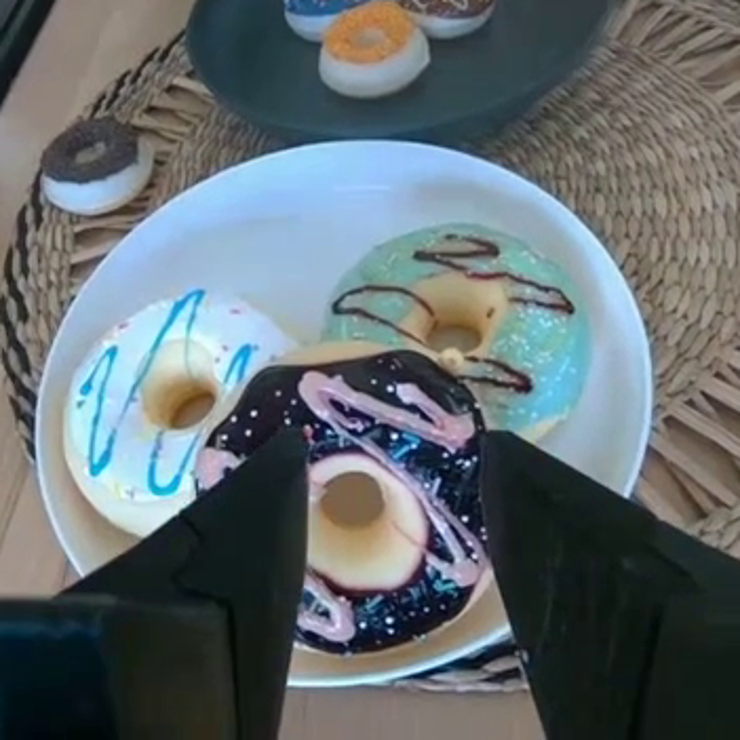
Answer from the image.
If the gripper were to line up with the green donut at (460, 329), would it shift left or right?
Right, judging by the image.
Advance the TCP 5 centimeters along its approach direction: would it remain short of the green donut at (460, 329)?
yes
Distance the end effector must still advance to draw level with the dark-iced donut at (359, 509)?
4.9 centimeters forward.
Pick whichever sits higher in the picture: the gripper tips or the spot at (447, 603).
The gripper tips are higher in the picture.
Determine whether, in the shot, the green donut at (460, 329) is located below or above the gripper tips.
The green donut at (460, 329) appears above the gripper tips in the shot.
